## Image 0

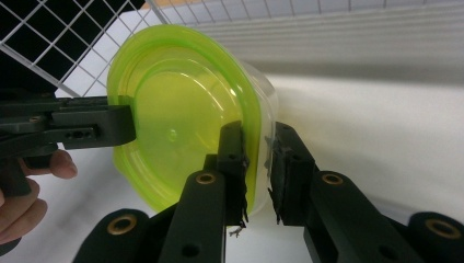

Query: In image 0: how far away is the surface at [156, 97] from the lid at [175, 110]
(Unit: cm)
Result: 1.7 centimeters.
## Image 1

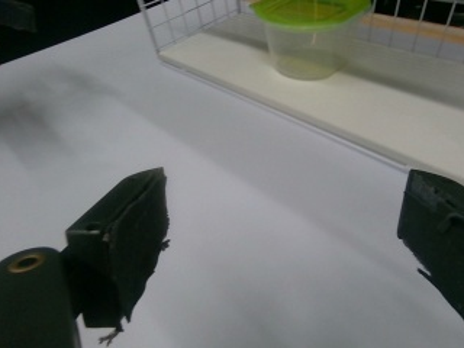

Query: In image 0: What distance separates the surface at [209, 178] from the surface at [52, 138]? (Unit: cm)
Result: 11.9 centimeters.
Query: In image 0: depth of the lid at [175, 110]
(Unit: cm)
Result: 13.0 centimeters.
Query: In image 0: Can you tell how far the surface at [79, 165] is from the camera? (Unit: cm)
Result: 27.8 centimeters.
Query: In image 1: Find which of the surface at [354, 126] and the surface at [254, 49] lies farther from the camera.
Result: The surface at [254, 49].
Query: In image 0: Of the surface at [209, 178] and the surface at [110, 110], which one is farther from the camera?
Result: The surface at [110, 110].
